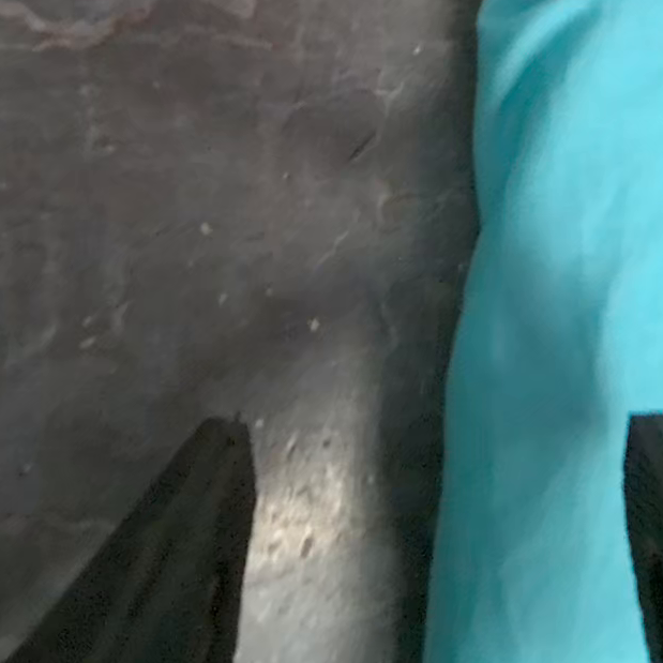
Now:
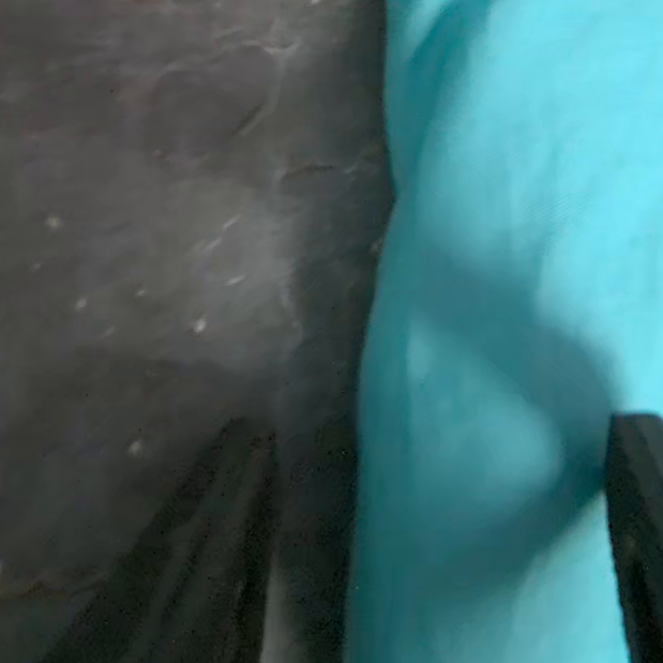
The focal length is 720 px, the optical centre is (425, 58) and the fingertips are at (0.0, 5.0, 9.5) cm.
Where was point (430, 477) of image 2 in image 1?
[507, 474]
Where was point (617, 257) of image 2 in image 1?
out of view
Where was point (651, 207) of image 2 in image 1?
out of view
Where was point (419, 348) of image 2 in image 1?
[499, 360]
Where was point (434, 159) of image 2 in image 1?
[516, 192]
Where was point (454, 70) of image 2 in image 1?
[535, 115]
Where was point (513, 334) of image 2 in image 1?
[582, 352]
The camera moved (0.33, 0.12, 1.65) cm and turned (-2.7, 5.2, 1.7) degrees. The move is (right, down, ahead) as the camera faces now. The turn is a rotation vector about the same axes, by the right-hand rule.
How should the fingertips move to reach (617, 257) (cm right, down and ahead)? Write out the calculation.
In image 1: out of view, so can't triangulate
Estimated depth ≈ 9.8 cm
Right of the camera = (x - centre x) * depth / focal length = (617 - 425) * 9.8 / 720 = 2.6 cm
Down from the camera = (y - centre y) * depth / focal length = (257 - 58) * 9.8 / 720 = 2.7 cm
From the fingertips = (right, down, depth) - fingertips = (2.6, 2.7, 9.8) - (0.0, 5.0, 9.5) = (2.6, -2.3, 0.3) cm
If I closed now, would that point be between the fingertips? no
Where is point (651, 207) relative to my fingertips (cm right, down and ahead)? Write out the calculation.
In image 1: out of view, so can't triangulate
Estimated depth ≈ 10.3 cm
Right of the camera = (x - centre x) * depth / focal length = (651 - 425) * 10.3 / 720 = 3.2 cm
Down from the camera = (y - centre y) * depth / focal length = (207 - 58) * 10.3 / 720 = 2.1 cm
From the fingertips = (right, down, depth) - fingertips = (3.2, 2.1, 10.3) - (0.0, 5.0, 9.5) = (3.2, -2.9, 0.8) cm
If I closed now, would that point be between the fingertips? no
